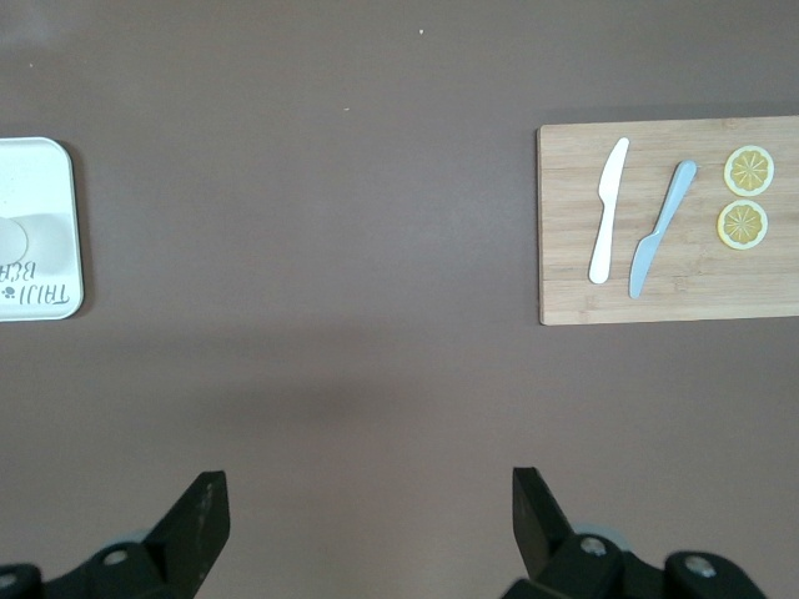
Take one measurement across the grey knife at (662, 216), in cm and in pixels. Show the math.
Physical size ≈ 17.0 cm
Opposite edges: (628, 291), (689, 160)
Size in the image = sqrt((689 - 628)^2 + (291 - 160)^2) = 145 px
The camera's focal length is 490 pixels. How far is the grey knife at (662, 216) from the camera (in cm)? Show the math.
Depth = focal length * physical size / size in the image = 490 * 17.0 / 145 = 57.4 cm
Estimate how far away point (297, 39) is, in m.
0.574
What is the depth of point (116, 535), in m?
0.625
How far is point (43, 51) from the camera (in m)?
0.577
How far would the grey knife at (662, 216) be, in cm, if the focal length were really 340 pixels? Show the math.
Depth = focal length * physical size / size in the image = 340 * 17.0 / 145 = 39.9 cm
